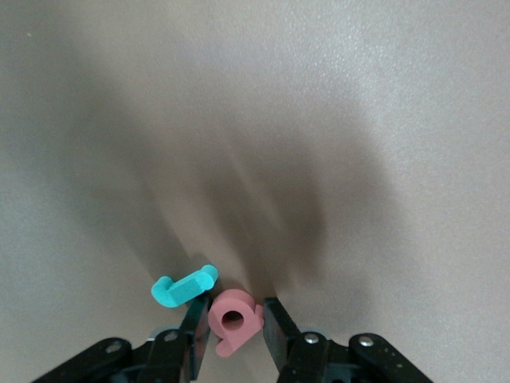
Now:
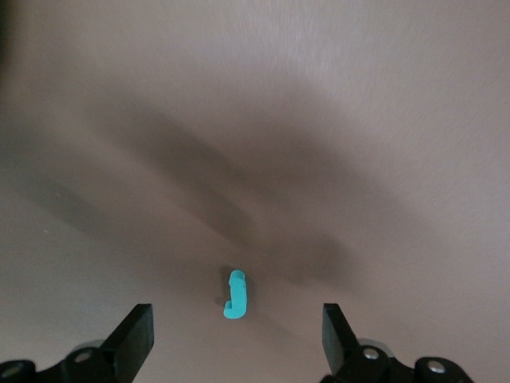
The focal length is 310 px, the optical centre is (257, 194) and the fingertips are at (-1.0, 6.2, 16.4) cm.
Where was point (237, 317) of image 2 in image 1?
[167, 304]
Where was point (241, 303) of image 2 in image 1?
[185, 296]
